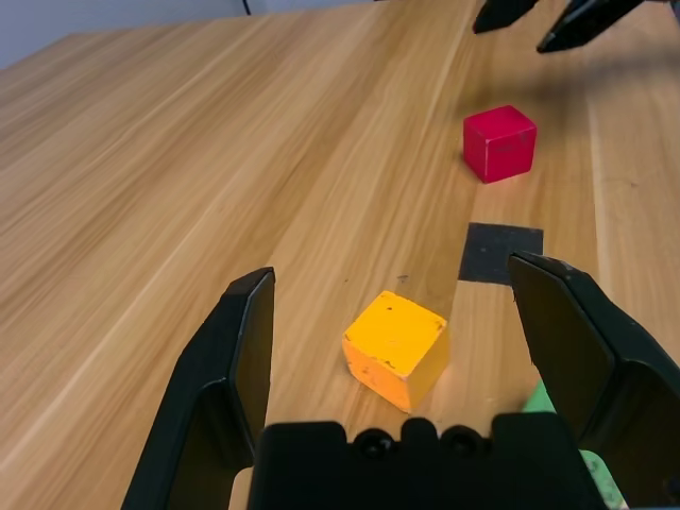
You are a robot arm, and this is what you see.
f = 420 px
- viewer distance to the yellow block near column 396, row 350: 199 mm
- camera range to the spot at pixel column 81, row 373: 267 mm
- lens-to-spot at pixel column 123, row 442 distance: 229 mm
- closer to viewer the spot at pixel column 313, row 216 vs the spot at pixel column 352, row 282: the spot at pixel column 352, row 282
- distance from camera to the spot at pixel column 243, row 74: 585 mm
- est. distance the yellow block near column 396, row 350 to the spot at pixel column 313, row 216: 170 mm
